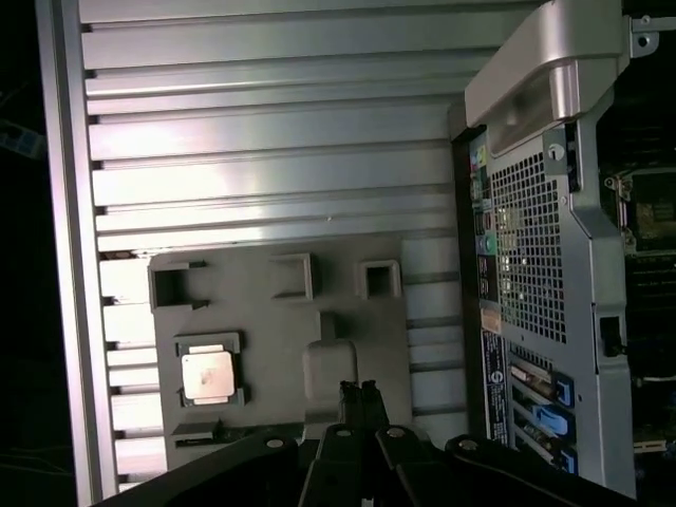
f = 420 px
Depth to the cpu at x=208, y=374, please.

0.35 meters.

I need to know: is the grey fixture plate at x=265, y=350 over 0.72 meters from the camera? (Y/N)

N.

Determine whether the spot at x=195, y=468 or the spot at x=420, y=233 is closer to the camera.

The spot at x=195, y=468.

Estimate the distance that separates the cpu at x=208, y=374 and the grey fixture plate at x=265, y=350.

0.05 meters.

If I'm looking through this camera, how far away is the spot at x=224, y=88?

0.36 meters.

I'd like the distance from the camera to the spot at x=335, y=132.

0.37 meters.

